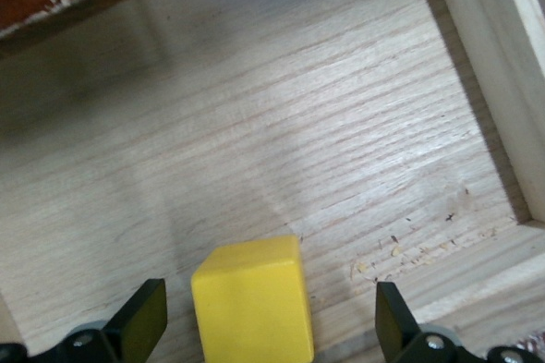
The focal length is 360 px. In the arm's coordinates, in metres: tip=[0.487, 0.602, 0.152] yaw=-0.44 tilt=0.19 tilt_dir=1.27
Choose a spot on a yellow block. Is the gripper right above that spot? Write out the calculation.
Yellow block: pixel (249, 285)
Where the gripper would land: (274, 290)
Offset right in the picture ~ -0.010 m
Offset up in the picture ~ 0.004 m
Picture right, in the arm's axes = (cos(yaw), sin(yaw)) = (cos(-0.44), sin(-0.44)) = (0.905, -0.426)
Picture up, in the arm's axes = (-sin(yaw), cos(yaw)) = (0.426, 0.905)
Move = offset right * picture right + offset up * picture up = -0.010 * (0.905, -0.426) + 0.004 * (0.426, 0.905) = (-0.007, 0.008) m
Goal = tip + move = (0.487, 0.602) + (-0.007, 0.008) = (0.480, 0.610) m
Length of the move = sqrt((-0.007)**2 + 0.008**2) = 0.011 m
Lined up (within 0.02 m)? 0.011 < 0.02, so yes
